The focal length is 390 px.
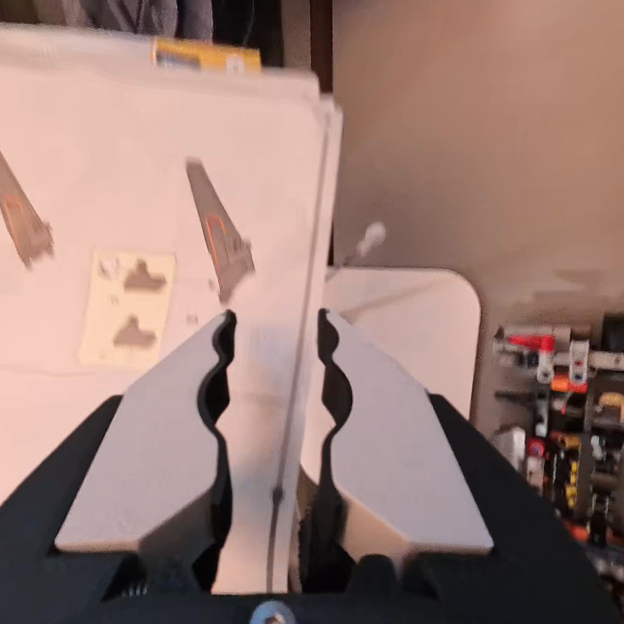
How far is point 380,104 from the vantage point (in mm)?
306

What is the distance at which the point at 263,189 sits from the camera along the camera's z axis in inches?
6.82

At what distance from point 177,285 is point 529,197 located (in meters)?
0.218

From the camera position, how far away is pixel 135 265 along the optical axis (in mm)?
170

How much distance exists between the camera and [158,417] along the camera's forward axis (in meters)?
0.082

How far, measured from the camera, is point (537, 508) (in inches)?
2.68

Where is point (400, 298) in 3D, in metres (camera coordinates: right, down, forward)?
(0.067, -0.008, 0.316)

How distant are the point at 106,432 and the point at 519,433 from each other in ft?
0.768

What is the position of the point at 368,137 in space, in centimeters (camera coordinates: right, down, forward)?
(4.0, -12.8, 31.6)

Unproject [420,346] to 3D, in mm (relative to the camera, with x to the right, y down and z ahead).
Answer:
(83, 29, 312)

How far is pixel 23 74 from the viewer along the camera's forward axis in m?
0.173

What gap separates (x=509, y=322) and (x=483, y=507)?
234 mm

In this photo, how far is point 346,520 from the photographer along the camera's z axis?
0.066 m

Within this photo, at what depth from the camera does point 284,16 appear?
1.119 feet

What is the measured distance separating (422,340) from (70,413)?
24.4cm

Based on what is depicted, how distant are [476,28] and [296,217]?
189mm

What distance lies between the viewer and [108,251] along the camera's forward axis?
17.1 cm
